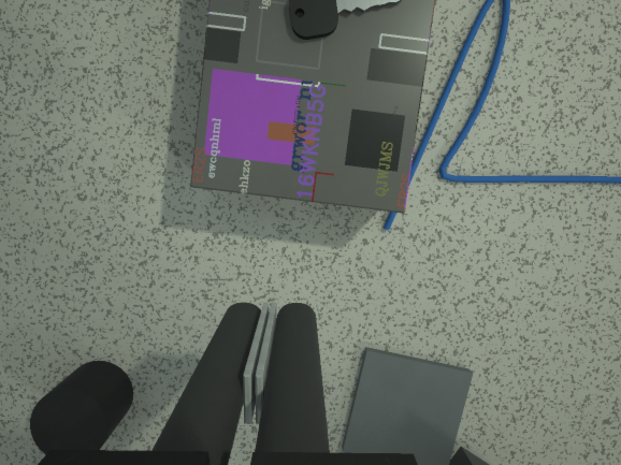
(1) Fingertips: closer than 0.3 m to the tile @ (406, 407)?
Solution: yes
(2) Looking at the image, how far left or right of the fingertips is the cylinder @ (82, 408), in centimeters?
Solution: left: 10.2 cm
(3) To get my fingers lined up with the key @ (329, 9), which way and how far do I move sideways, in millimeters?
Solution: right: 22 mm
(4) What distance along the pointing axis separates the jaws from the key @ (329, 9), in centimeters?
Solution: approx. 4.7 cm
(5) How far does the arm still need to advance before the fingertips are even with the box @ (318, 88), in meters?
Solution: approx. 0.049 m
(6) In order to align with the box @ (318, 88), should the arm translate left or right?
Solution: right
